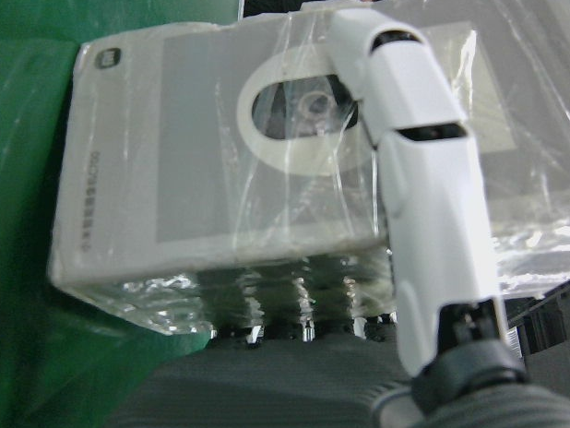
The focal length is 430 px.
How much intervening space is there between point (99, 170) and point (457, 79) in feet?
0.273

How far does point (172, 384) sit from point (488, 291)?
0.064 meters

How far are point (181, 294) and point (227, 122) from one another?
4.3 cm

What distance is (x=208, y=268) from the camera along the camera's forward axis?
0.284 feet

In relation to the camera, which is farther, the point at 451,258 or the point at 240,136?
the point at 240,136

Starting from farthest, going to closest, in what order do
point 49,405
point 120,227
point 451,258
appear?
point 49,405 > point 120,227 > point 451,258

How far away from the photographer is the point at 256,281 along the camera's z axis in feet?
0.326

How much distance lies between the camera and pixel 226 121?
0.320 ft

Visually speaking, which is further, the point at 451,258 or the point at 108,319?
the point at 108,319

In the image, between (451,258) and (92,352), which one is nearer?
(451,258)

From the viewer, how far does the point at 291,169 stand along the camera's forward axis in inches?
3.52

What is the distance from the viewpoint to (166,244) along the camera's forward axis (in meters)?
0.087

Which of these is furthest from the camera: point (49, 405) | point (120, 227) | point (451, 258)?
point (49, 405)

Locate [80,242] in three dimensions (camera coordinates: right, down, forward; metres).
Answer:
(-0.043, 0.006, 0.089)

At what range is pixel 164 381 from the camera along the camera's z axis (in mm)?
90

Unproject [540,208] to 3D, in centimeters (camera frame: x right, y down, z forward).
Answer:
(5.0, -0.1, 8.4)

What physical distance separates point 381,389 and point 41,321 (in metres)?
0.085

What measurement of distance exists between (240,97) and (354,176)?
0.113 ft

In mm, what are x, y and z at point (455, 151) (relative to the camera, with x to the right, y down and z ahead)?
(29, -11, 74)

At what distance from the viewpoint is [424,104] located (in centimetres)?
7.7

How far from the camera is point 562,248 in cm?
9.4

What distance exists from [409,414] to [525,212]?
0.045 m

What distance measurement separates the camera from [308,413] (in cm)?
7.7
